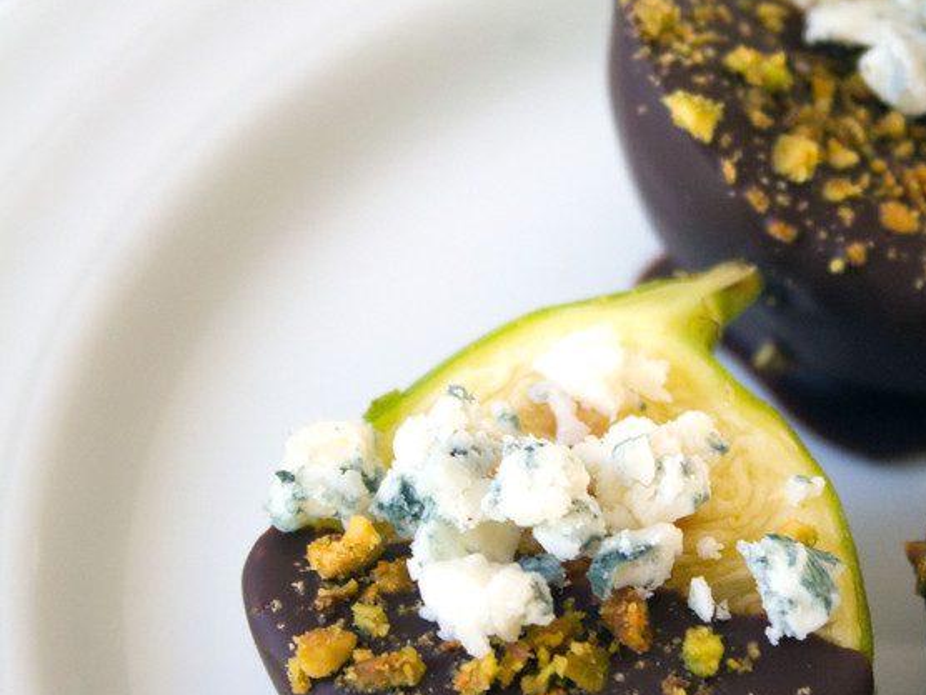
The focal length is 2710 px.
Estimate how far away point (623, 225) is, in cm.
23.2
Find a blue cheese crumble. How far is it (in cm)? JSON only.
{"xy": [522, 489], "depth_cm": 17.5}
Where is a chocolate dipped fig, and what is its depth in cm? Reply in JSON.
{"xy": [572, 612], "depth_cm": 17.9}
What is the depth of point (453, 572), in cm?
17.6
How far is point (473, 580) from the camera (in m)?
0.17
